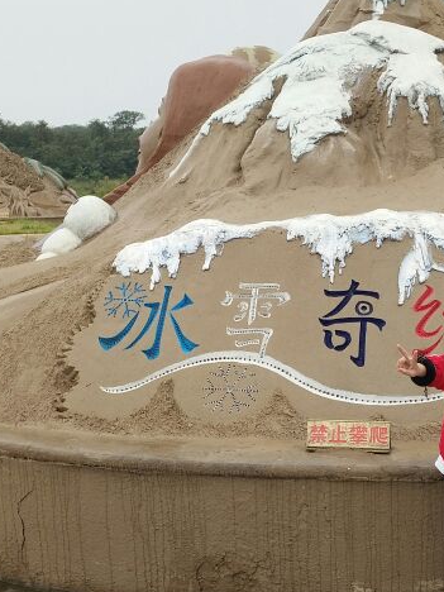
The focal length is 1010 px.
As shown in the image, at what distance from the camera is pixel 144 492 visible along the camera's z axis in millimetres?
4557

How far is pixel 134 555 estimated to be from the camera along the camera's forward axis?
4.61 metres

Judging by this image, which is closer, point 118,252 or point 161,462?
point 161,462

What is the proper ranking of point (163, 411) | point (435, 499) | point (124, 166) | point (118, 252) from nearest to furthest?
point (435, 499) → point (163, 411) → point (118, 252) → point (124, 166)

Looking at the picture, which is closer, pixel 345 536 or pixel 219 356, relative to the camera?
pixel 345 536

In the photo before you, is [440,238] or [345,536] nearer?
[345,536]

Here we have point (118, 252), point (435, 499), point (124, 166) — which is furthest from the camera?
point (124, 166)

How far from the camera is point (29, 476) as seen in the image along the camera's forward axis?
4.82 m

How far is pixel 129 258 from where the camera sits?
5955 mm

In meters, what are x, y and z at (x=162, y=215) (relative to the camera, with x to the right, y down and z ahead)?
(-0.39, -0.54, 6.94)

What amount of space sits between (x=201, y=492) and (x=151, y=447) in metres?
0.39

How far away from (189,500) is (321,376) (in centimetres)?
99

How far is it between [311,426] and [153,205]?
306cm

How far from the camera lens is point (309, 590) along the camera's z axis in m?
4.39

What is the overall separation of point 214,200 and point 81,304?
3.77 feet

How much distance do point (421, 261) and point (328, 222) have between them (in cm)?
59

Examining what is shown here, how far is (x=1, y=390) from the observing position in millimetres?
5679

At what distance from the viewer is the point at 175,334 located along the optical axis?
543cm

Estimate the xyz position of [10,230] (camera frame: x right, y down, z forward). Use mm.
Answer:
(-4800, -1458, 23749)

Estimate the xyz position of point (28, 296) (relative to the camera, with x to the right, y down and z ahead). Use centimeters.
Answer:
(-121, 1, 649)

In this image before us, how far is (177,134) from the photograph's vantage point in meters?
8.73

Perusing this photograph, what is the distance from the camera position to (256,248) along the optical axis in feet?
18.5

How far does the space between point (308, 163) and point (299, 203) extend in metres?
0.46
